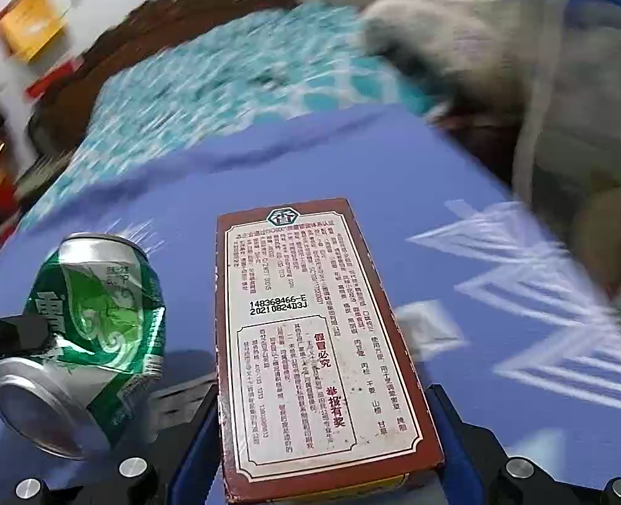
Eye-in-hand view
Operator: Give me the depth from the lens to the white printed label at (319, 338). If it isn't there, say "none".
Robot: 4.2 inches
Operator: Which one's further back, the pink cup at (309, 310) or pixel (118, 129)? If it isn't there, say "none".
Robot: none
